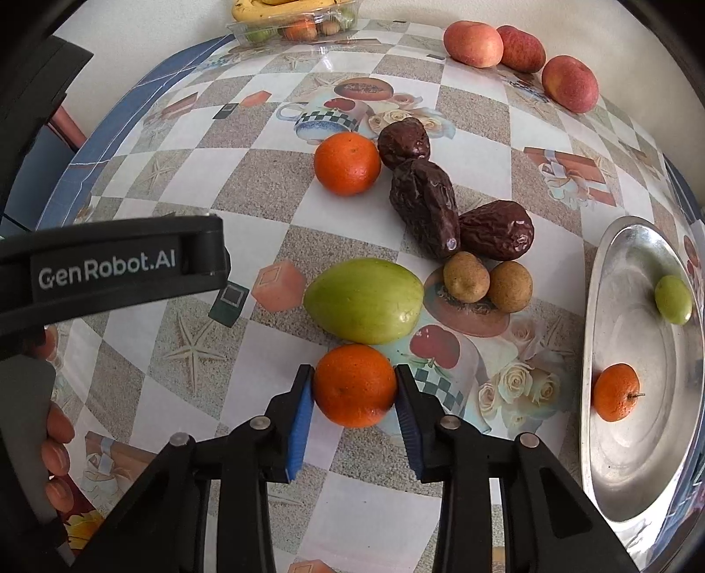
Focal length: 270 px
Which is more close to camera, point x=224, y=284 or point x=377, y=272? point x=224, y=284
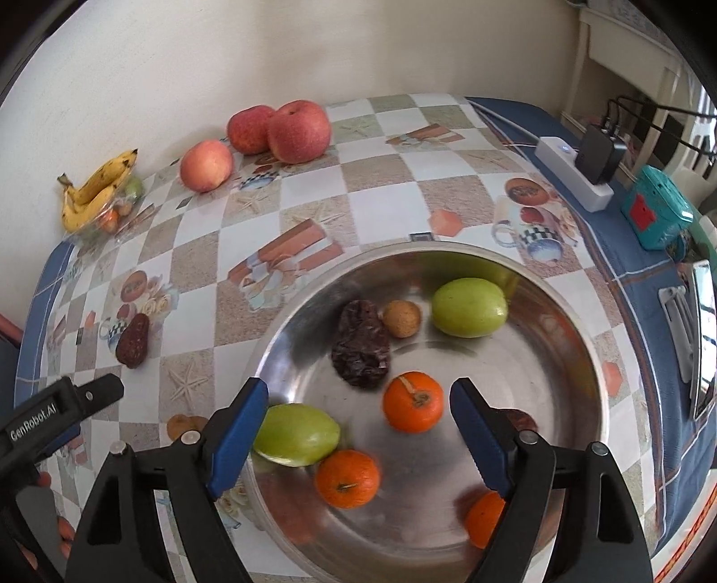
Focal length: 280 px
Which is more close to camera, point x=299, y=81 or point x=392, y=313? point x=392, y=313
